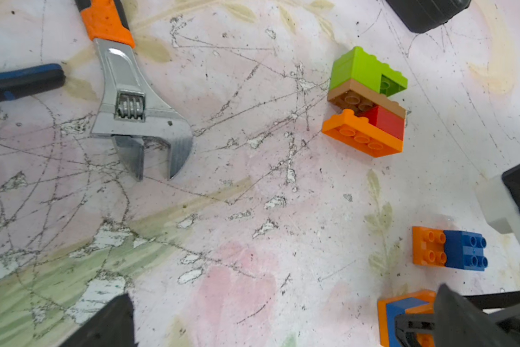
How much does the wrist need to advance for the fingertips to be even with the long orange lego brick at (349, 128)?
about 0.163 m
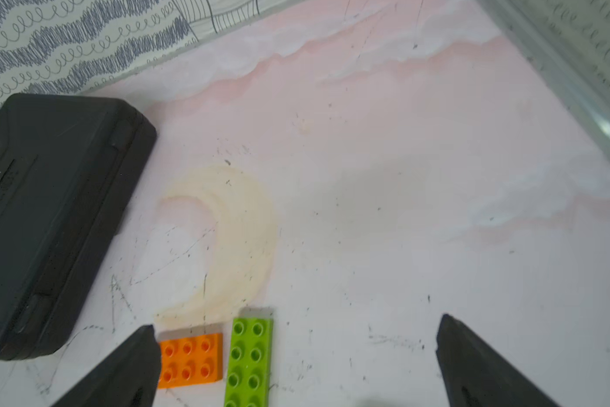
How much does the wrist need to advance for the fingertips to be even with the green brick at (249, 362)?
about 0.075 m
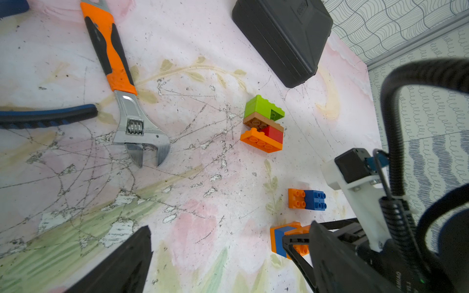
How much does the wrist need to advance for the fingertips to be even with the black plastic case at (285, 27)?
about 0.276 m
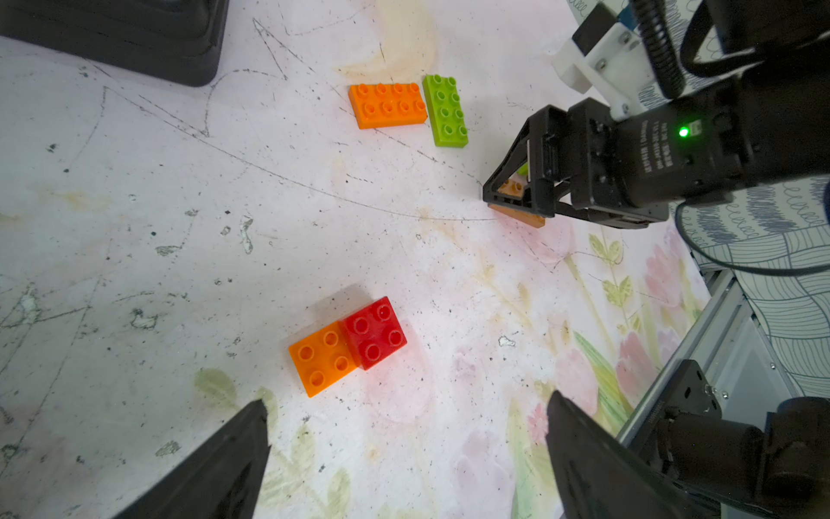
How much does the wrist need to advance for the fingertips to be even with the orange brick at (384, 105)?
about 0.200 m
